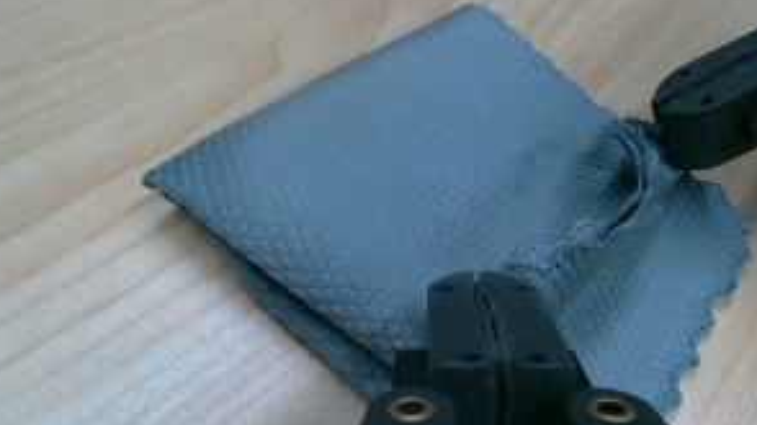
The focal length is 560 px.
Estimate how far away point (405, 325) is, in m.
0.10
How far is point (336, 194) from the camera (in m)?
0.12
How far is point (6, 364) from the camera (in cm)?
10.8
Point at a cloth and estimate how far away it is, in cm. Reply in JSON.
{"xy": [439, 166], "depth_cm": 14.4}
